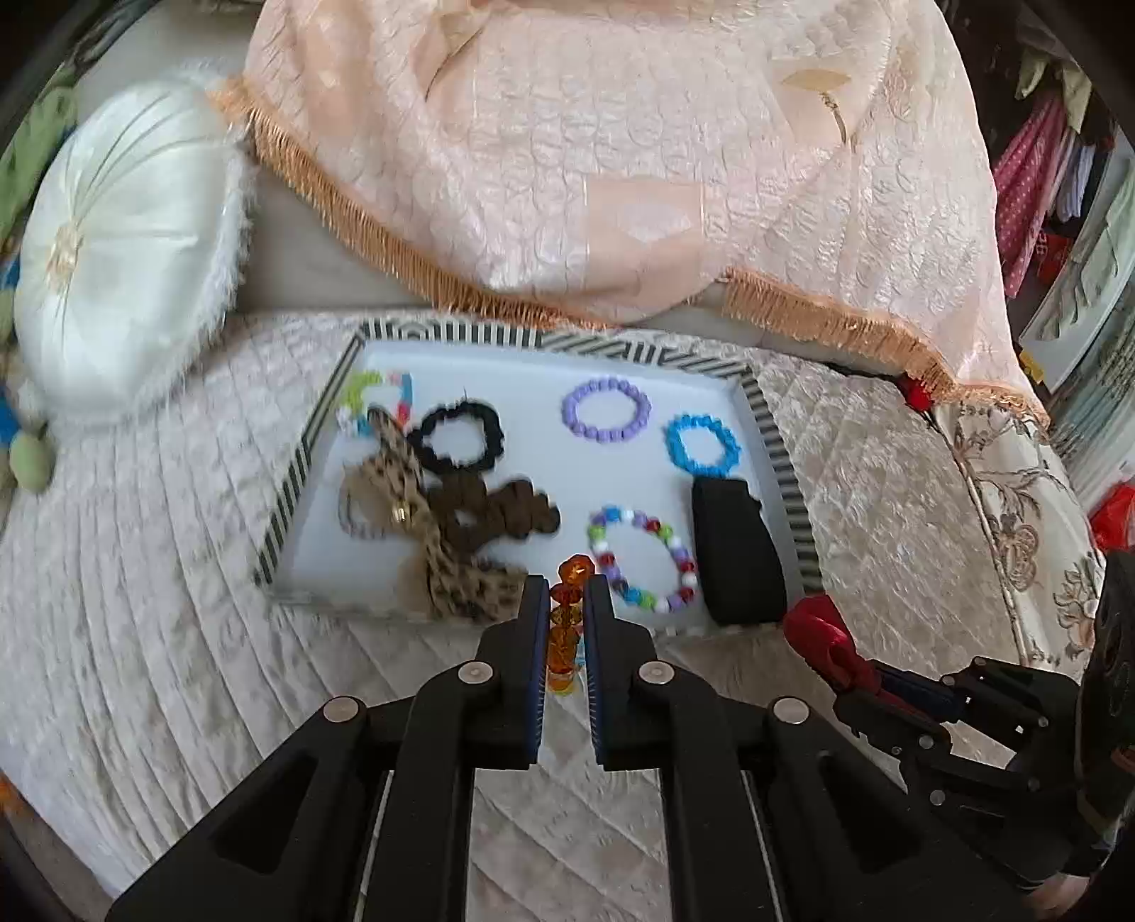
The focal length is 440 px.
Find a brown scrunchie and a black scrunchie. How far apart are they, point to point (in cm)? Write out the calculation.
Brown scrunchie: at (514, 510), depth ≈ 24.3 cm
Black scrunchie: at (494, 437), depth ≈ 28.5 cm
Difference across the image ≈ 4.8 cm
Depth difference = 28.5 - 24.3 = 4.2 cm
Distance = sqrt(difference across the image^2 + depth difference^2) = sqrt(4.8^2 + 4.2^2) = 6.4 cm
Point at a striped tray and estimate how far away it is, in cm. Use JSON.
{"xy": [518, 369], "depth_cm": 34.4}
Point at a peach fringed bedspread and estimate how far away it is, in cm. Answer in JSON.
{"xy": [589, 161], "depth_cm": 29.6}
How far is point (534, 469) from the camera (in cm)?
29.0
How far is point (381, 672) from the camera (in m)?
0.20
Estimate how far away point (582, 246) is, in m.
0.32
